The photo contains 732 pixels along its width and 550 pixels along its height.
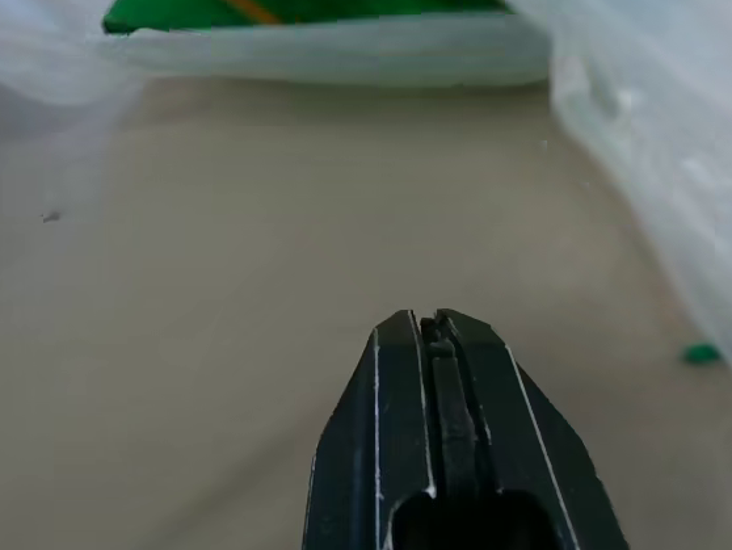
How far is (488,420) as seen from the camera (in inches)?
2.43

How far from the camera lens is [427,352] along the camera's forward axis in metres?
0.074

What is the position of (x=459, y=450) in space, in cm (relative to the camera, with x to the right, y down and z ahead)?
(1.1, 2.0, 5.9)

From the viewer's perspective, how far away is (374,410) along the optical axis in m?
0.064

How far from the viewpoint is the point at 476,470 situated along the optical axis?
2.27 inches

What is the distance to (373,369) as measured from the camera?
0.070 m

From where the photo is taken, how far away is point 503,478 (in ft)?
0.181

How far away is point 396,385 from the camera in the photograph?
0.218 feet

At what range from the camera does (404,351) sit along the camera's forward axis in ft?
0.238

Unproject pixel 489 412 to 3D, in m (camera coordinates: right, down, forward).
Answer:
(0.015, 0.017, 0.063)

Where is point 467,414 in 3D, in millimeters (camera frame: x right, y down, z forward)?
(13, 17, 64)

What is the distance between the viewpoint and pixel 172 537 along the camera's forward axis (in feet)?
0.298
